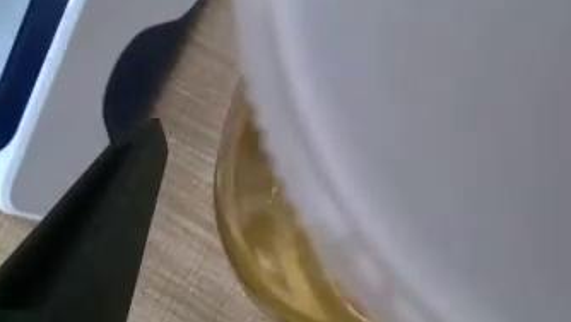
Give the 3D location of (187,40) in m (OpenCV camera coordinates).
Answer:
(-0.036, -0.045, 0.212)

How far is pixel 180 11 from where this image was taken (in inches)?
7.70

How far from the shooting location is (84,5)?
153mm

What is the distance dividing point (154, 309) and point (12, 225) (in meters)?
0.06

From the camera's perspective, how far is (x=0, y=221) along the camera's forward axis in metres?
0.22

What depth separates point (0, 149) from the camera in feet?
0.51

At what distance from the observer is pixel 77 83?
16.3cm

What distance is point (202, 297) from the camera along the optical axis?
7.85 inches

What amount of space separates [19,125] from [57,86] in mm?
14

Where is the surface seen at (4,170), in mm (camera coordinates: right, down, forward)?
(-74, 3, 155)

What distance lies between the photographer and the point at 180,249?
203 millimetres

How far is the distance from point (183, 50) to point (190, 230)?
0.07 meters

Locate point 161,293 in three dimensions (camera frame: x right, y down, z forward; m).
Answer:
(-0.043, 0.047, 0.202)

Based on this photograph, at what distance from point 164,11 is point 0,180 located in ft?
0.24

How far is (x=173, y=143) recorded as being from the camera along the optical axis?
209 millimetres

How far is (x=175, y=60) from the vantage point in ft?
0.69
